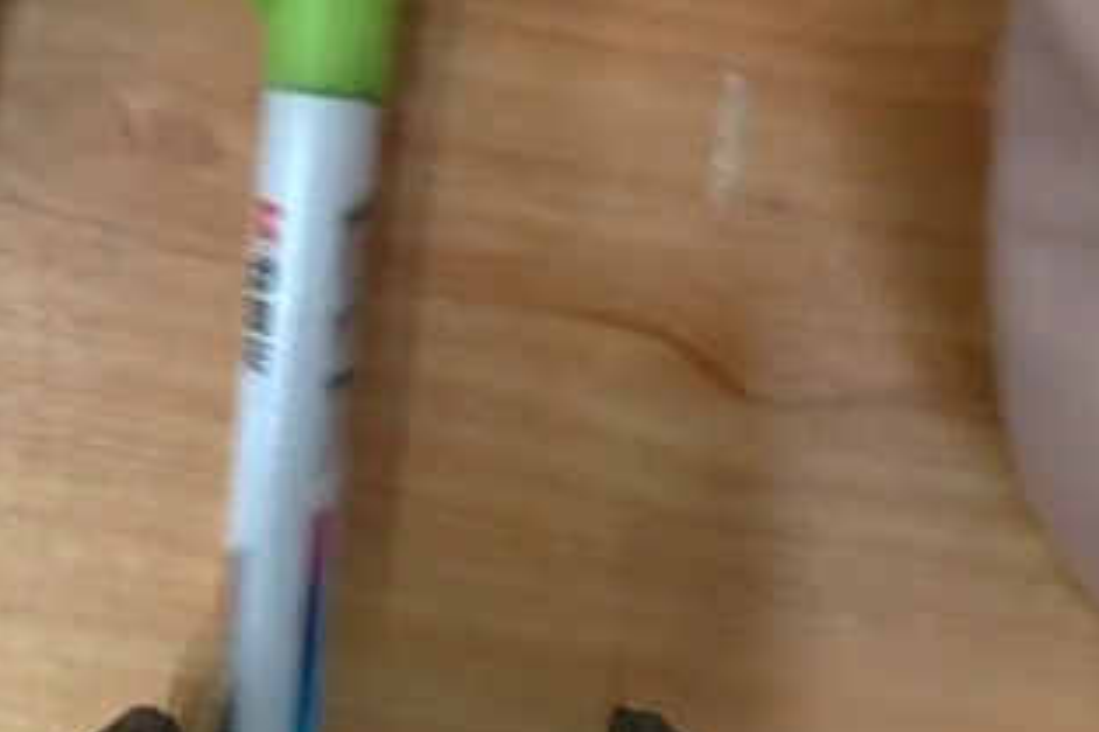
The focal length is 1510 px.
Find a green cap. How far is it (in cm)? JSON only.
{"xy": [327, 5], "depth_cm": 12.6}
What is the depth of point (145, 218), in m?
0.14
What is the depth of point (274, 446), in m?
0.14
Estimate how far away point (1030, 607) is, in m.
0.15
